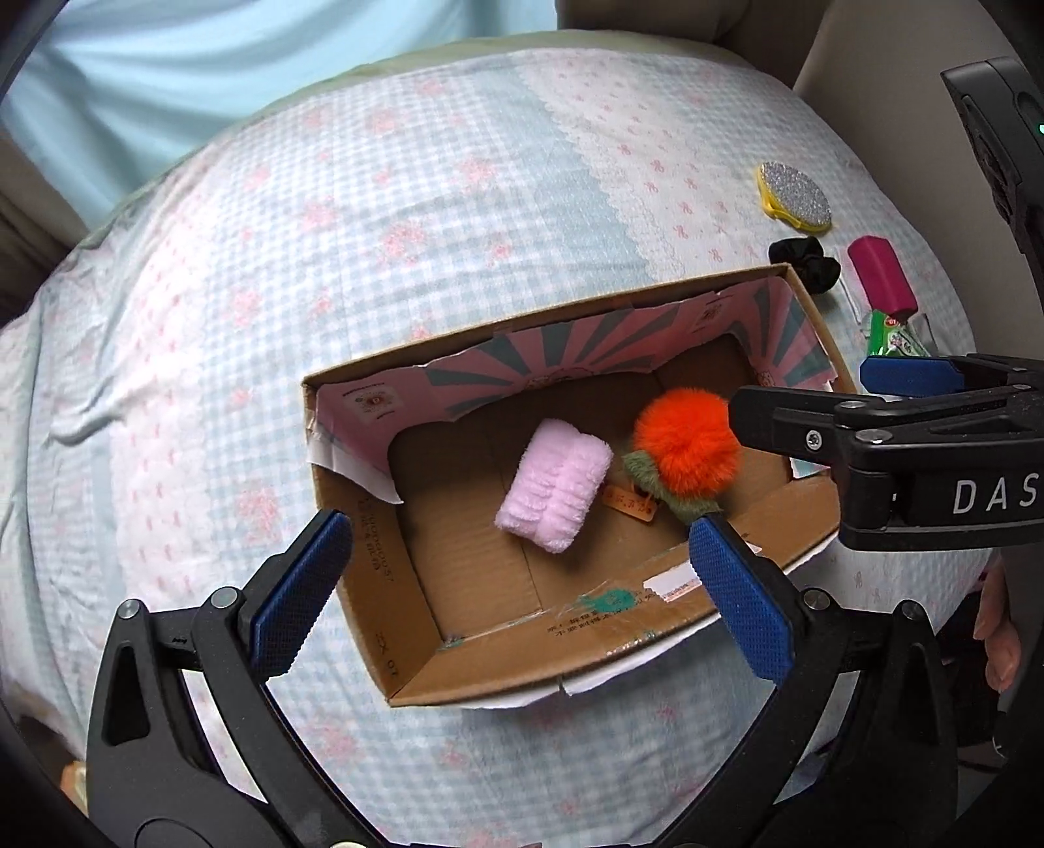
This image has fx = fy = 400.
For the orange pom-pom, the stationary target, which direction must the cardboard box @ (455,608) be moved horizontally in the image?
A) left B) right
B) right

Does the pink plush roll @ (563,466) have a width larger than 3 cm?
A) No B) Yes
B) Yes

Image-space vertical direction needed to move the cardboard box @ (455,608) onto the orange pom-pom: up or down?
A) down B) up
B) up

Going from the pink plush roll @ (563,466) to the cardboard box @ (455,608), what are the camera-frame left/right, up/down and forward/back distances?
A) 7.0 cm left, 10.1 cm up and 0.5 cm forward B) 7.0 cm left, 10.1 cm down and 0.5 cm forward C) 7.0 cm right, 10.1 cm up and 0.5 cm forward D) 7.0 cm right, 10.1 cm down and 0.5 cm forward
B) 7.0 cm left, 10.1 cm down and 0.5 cm forward

